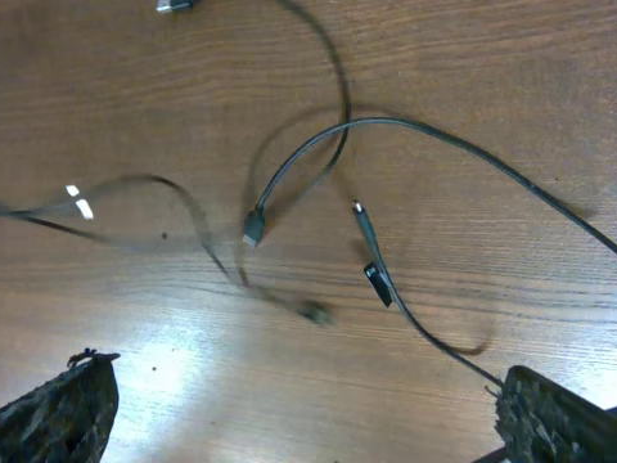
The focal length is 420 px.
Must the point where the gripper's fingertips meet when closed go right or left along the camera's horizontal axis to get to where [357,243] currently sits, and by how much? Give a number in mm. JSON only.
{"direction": "right", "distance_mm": 37}

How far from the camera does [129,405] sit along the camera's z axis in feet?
1.472

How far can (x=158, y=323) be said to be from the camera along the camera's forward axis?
0.406 m

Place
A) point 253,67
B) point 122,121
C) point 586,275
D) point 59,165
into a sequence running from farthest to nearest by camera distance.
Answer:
point 59,165 → point 122,121 → point 253,67 → point 586,275

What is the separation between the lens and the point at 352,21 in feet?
0.924

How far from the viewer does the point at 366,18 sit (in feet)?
0.913

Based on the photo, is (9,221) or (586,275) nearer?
(586,275)

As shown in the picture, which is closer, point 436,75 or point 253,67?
point 436,75

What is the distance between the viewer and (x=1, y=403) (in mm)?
534

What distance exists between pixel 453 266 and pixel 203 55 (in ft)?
0.814

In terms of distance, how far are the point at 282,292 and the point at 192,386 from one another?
0.491 feet

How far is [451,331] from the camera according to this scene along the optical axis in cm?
30.6

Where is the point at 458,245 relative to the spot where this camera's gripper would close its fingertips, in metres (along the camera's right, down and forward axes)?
(0.104, -0.025, 0.196)

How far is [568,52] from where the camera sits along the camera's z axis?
243 millimetres

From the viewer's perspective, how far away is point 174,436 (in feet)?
1.430

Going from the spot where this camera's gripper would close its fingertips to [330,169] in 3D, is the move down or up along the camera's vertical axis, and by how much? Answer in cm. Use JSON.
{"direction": "up", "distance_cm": 8.1}

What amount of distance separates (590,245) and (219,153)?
0.899 ft

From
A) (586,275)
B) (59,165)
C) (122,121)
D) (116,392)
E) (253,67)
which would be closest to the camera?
(116,392)

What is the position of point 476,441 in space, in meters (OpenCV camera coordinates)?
(0.130, 0.162, 0.319)

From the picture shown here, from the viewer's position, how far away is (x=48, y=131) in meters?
0.401

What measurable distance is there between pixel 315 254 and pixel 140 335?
0.698ft

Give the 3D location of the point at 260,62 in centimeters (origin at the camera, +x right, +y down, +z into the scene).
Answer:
(-3.6, -12.7, 31.1)

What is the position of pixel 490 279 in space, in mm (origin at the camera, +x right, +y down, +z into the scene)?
(127, 33, 288)

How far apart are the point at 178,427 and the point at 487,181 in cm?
37.9

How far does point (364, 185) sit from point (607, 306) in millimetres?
178

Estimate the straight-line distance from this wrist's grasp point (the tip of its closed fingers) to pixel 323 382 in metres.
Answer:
0.277

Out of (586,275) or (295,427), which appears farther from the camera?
(295,427)
